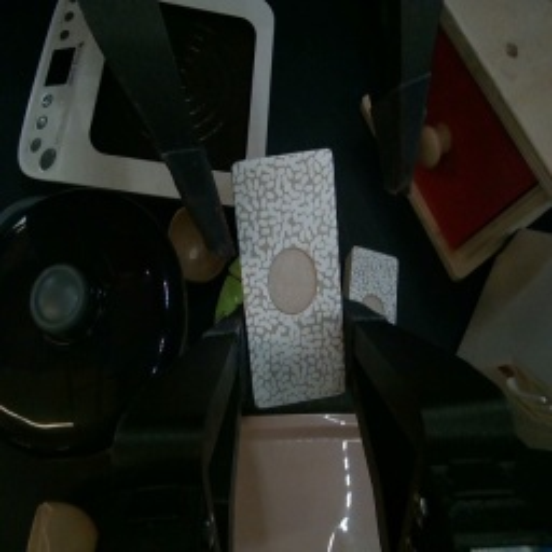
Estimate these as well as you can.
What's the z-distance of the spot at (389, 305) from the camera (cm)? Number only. 25.5
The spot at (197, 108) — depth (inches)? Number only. 9.9
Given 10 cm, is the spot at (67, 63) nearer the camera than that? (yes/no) no
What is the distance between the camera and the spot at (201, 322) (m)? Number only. 0.238
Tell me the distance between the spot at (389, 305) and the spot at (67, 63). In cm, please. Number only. 27.2
